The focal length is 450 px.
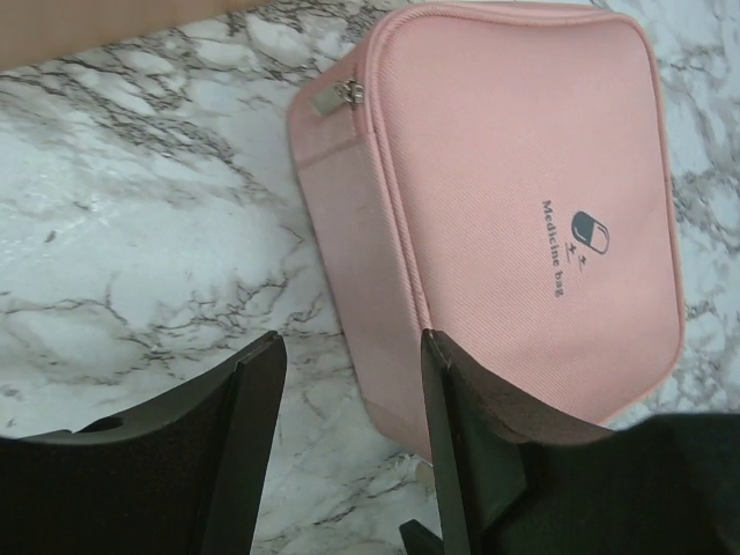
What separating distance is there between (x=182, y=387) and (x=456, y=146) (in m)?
0.160

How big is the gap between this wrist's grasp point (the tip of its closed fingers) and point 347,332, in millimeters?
132

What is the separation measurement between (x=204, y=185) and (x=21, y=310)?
0.105 m

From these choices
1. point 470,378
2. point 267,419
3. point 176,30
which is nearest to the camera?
point 470,378

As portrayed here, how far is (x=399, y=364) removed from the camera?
0.769ft

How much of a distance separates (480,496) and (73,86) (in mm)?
252

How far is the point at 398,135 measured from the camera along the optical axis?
0.627ft

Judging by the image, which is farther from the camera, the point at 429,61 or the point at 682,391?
the point at 682,391

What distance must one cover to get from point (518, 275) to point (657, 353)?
6.08 inches

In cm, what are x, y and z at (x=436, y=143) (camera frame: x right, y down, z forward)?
(2.7, -6.2, 20.0)

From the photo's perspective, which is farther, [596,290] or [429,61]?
[596,290]

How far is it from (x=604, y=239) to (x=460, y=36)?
0.141 metres

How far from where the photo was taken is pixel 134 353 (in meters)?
0.234

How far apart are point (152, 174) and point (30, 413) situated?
0.425 ft

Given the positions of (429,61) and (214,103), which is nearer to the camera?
(429,61)

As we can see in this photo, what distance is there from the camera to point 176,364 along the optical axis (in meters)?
0.245

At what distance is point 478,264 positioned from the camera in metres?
0.212

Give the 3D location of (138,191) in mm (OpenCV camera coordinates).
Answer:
(-122, -47, 232)

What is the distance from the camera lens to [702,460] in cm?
3.2

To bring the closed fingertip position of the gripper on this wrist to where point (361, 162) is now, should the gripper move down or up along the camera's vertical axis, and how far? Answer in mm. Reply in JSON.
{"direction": "up", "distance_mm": 72}

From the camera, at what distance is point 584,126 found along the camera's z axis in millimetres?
252

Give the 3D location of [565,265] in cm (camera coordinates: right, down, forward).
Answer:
(10.4, -1.0, 24.4)

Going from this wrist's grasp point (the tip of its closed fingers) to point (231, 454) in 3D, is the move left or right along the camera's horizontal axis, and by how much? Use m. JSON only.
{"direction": "left", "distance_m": 0.021}

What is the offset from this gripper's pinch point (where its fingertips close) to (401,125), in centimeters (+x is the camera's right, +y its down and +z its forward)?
(1.9, -8.5, 4.3)

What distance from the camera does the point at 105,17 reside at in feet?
0.653

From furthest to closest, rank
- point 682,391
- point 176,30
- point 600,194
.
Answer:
point 682,391 > point 600,194 > point 176,30

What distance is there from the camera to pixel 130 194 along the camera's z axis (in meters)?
0.230
